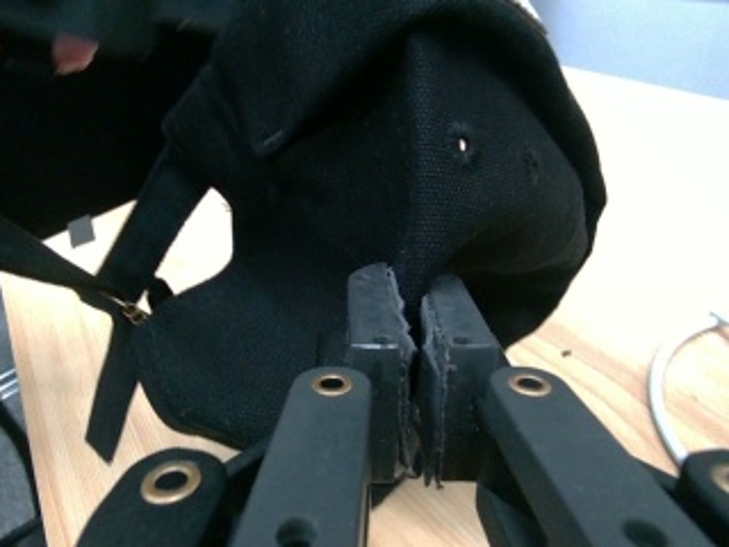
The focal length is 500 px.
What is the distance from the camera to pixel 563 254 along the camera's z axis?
6.37 inches

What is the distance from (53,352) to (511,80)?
342mm

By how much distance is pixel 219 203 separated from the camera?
0.45 meters

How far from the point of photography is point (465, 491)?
22.0 cm

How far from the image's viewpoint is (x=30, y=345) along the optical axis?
1.109 feet

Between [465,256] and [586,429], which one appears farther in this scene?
[465,256]

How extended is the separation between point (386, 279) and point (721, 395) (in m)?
0.21

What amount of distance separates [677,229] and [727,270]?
0.04 meters

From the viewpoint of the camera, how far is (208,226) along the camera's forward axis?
0.42 metres

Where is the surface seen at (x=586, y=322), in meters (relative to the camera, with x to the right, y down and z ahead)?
(0.125, 0.028, 0.281)

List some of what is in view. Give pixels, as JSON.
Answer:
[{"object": "black cloth", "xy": [388, 172]}, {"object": "small buckle", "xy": [130, 311]}]

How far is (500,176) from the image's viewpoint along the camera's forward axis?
107 mm

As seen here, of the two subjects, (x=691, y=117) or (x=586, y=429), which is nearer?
(x=586, y=429)

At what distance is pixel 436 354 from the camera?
84 mm

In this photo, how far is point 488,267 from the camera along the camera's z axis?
13.8 centimetres

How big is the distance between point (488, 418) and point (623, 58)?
1561 mm

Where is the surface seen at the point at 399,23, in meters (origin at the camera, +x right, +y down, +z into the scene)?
(0.007, -0.047, 0.092)
